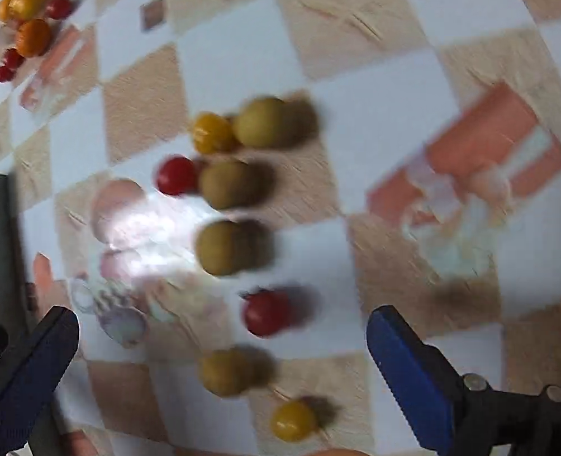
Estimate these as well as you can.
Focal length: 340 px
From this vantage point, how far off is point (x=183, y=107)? 0.178m
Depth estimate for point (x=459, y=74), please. 0.132m
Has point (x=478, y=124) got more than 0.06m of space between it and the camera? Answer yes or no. yes
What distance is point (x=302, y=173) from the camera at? 0.159m
